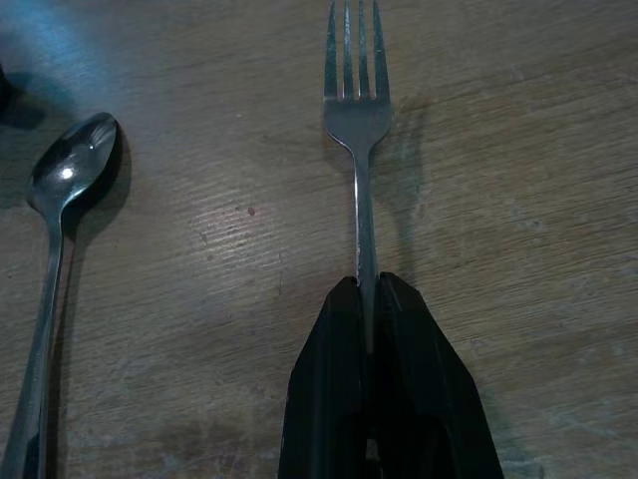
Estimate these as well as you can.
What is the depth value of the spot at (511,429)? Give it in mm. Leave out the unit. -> 99
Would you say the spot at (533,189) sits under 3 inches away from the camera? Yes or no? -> no
